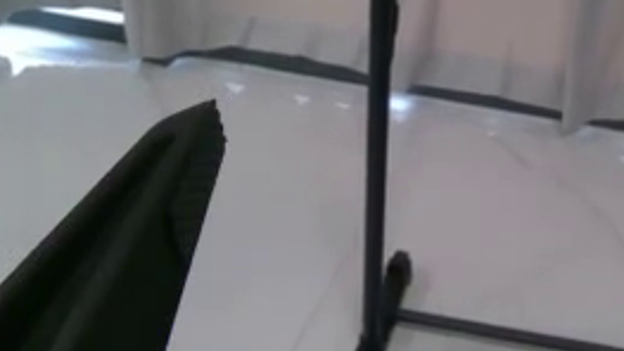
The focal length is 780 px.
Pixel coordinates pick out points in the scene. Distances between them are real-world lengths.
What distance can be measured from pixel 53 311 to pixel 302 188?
1.26m

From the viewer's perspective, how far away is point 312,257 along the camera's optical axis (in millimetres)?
1261

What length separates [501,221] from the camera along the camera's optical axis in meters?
1.33

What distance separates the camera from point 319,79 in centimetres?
176.1

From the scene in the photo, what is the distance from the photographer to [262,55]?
1.81 metres

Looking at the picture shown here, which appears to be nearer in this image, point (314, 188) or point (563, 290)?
point (563, 290)

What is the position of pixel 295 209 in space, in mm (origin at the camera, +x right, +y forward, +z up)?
(-21, 1368, -60)

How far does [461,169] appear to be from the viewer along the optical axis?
147.0 centimetres

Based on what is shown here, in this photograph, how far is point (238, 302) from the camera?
3.846ft

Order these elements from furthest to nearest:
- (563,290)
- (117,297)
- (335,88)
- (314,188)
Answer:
(335,88)
(314,188)
(563,290)
(117,297)

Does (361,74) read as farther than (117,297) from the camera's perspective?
Yes

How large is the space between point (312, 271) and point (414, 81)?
0.62 m

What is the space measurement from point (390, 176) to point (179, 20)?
0.67m

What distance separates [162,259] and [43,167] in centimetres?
136.8

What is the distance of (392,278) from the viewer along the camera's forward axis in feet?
3.82

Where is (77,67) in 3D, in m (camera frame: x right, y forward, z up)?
(-0.500, 1.797, 0.239)

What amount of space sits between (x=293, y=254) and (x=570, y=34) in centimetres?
73.6

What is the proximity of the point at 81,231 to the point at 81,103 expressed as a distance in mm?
1560

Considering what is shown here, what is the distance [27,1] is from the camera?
1928 mm

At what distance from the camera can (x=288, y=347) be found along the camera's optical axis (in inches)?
43.07

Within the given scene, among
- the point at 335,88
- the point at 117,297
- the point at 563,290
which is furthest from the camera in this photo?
the point at 335,88

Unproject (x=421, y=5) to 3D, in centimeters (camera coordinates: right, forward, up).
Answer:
(23.8, 162.9, 36.4)
